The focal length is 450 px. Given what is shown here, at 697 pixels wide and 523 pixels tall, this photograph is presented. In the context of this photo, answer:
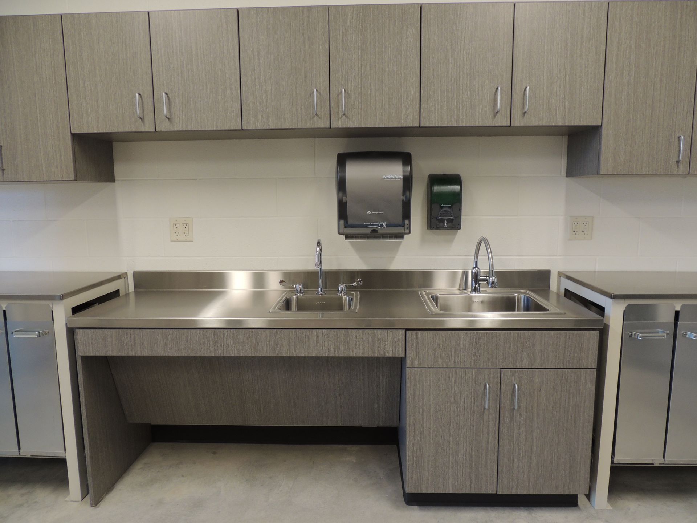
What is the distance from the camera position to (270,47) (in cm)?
174

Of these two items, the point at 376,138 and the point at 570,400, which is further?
the point at 376,138

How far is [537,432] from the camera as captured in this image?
5.43 ft

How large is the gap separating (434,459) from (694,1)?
6.48 ft

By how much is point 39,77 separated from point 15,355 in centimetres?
109

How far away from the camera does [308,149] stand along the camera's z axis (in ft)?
6.88

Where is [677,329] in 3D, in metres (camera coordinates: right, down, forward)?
(1.21, 0.25, 1.65)

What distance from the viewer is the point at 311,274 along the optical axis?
2.13 meters

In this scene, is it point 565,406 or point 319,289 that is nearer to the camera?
point 565,406

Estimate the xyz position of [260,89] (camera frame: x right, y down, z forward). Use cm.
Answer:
(-34, -67, 176)

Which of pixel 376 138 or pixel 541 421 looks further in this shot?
pixel 376 138

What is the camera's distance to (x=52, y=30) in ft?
5.80

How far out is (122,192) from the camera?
84.9 inches

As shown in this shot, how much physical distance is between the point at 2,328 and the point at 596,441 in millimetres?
2329

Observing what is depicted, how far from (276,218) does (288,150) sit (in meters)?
0.32

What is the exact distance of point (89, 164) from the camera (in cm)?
194

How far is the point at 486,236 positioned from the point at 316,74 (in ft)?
3.47

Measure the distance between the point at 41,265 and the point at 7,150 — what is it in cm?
64

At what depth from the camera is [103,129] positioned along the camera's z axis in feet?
5.92

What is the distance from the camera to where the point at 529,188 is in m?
2.10

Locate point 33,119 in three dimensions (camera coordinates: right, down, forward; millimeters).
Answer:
(-1269, -572, 1810)
